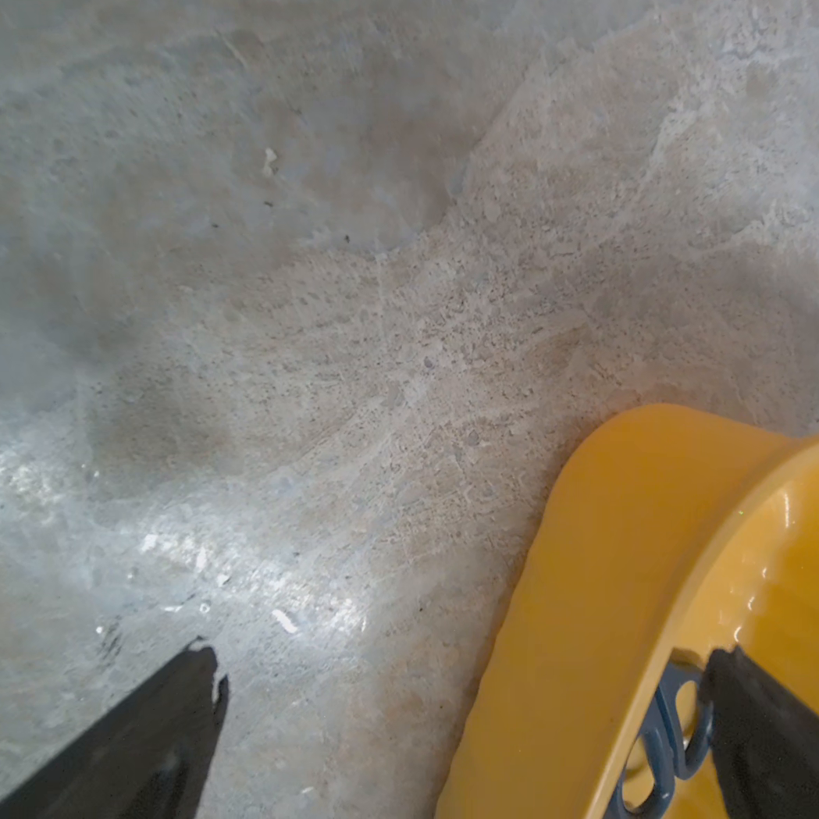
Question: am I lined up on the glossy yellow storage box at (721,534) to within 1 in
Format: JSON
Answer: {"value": false}

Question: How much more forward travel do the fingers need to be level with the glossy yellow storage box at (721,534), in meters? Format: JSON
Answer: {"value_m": 0.029}

